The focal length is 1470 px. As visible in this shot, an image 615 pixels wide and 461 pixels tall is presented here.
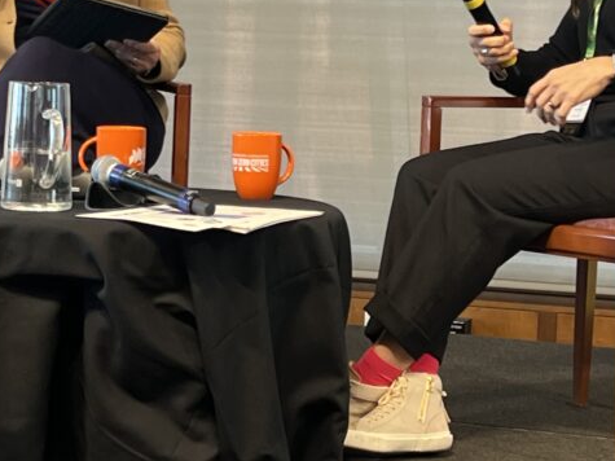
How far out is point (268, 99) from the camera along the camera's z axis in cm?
378

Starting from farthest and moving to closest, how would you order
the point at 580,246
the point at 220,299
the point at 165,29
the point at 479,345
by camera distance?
1. the point at 479,345
2. the point at 165,29
3. the point at 580,246
4. the point at 220,299

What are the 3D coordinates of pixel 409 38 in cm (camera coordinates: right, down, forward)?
(26, -48, 366)

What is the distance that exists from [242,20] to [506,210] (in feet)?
5.19

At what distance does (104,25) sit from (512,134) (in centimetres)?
140

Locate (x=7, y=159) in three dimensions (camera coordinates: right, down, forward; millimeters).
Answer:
(-404, -95, 1975)

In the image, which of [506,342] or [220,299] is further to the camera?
[506,342]

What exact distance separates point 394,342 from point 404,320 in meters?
0.04

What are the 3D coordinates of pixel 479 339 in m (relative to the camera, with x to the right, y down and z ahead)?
(0.41, 0.26, 3.54)

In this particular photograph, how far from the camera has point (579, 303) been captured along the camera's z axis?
9.30 feet

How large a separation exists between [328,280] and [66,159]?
40 centimetres

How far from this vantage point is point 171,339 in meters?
1.94

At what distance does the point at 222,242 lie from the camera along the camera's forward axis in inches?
75.7

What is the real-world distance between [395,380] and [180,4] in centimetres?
175

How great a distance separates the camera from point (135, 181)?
200cm

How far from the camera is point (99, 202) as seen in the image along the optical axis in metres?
2.04

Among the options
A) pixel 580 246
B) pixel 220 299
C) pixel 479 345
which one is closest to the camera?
pixel 220 299

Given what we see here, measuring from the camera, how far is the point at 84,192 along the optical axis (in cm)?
214

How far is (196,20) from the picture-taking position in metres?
3.80

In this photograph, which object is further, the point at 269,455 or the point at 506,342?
the point at 506,342

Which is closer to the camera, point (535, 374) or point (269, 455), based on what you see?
point (269, 455)

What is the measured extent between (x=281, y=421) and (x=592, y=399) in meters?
1.10

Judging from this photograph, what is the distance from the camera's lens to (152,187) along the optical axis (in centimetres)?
198
